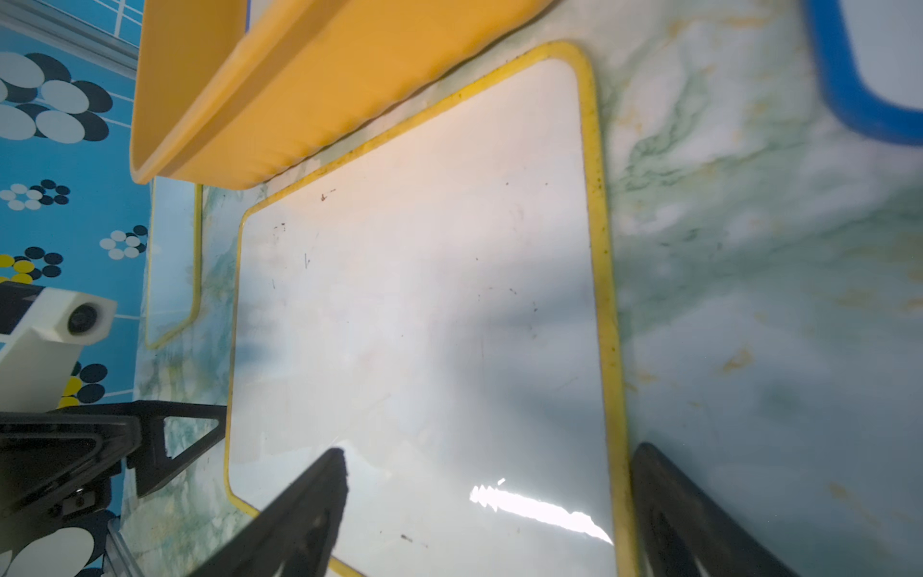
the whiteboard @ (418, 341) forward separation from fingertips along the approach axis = 2.3 inches
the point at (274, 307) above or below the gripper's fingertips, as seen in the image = above
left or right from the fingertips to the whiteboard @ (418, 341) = left
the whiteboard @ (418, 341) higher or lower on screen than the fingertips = higher
